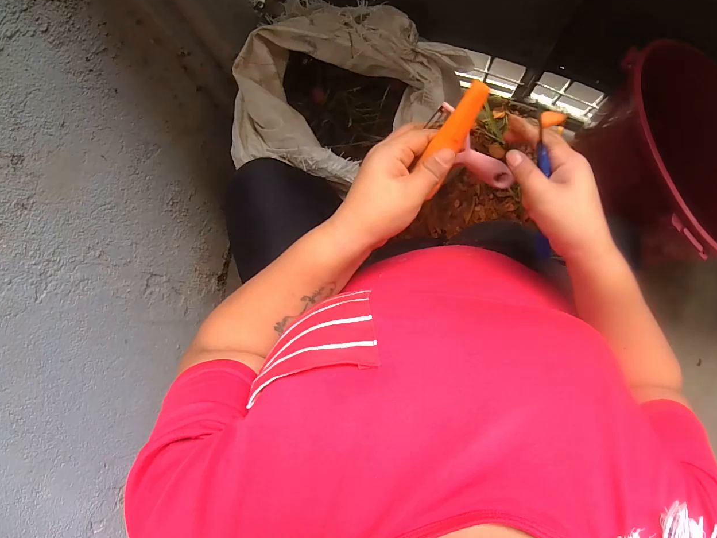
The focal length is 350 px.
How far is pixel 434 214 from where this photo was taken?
0.863 metres

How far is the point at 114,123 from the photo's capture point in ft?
1.535

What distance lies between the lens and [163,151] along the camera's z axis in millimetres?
623

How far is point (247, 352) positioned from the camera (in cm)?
33.8

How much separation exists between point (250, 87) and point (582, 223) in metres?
0.595

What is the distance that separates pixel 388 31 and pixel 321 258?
1.673ft

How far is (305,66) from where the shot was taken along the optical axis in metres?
0.754

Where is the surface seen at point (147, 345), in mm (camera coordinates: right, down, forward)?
(-457, 151, 644)

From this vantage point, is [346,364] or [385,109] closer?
[346,364]

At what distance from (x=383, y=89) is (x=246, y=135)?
297 mm

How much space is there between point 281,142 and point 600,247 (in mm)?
524

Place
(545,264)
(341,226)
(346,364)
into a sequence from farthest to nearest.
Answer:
(545,264) → (341,226) → (346,364)

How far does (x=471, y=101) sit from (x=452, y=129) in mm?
30

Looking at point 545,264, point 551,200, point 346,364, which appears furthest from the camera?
point 545,264

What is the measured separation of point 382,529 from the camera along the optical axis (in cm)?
14.6

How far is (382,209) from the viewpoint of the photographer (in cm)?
28.6

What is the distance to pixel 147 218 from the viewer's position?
24.30 inches

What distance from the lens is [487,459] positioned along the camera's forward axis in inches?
6.63

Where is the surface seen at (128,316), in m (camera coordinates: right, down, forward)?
(-0.457, 0.082, 0.583)

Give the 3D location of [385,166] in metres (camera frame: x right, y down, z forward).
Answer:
(0.021, -0.086, 0.286)

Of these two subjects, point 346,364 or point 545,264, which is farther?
point 545,264

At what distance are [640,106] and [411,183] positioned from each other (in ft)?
1.326

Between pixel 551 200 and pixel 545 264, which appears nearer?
pixel 551 200
